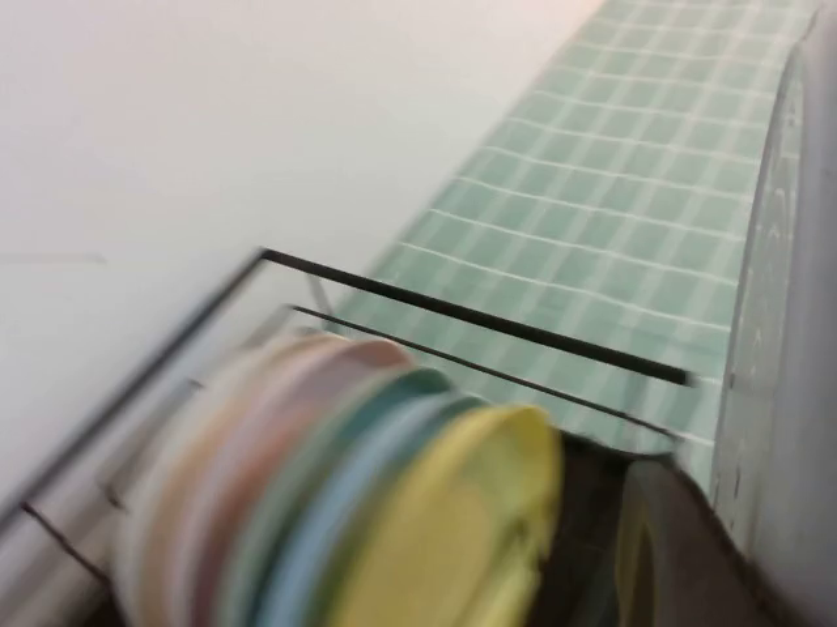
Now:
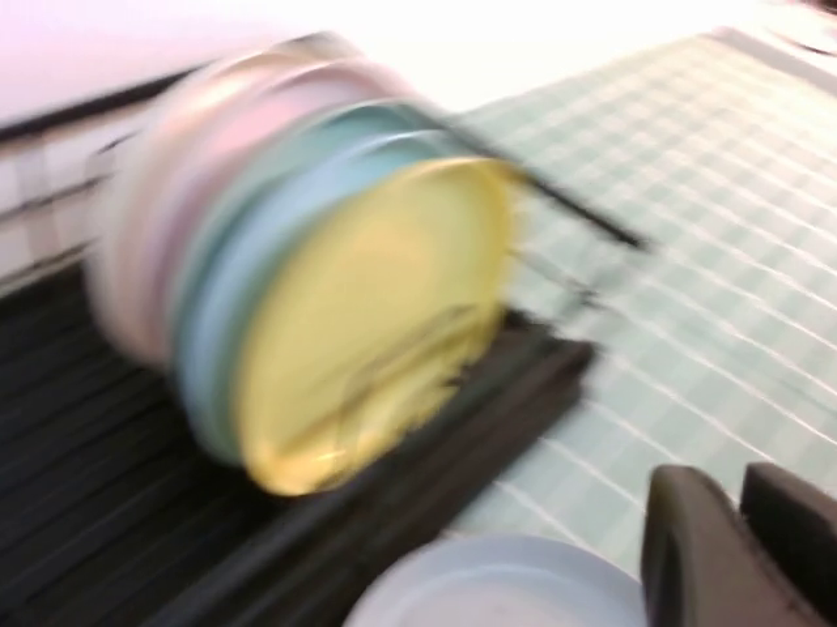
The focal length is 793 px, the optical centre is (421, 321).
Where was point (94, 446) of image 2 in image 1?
out of view
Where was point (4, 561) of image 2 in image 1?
out of view
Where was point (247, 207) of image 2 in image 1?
[277, 571]
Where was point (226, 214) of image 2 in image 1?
[260, 586]
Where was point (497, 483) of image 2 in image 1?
out of view
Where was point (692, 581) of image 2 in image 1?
on the gripper
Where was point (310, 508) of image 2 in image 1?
out of view
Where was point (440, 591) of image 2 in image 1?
out of view
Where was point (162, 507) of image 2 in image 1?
out of view
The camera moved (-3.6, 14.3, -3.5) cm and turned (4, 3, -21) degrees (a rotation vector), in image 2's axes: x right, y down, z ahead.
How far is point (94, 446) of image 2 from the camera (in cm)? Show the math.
Same point in image 1: out of view, so can't triangulate
Estimated depth ~ 44.0 cm
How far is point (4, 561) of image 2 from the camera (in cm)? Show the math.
Same point in image 1: out of view, so can't triangulate
Estimated depth ~ 38.2 cm
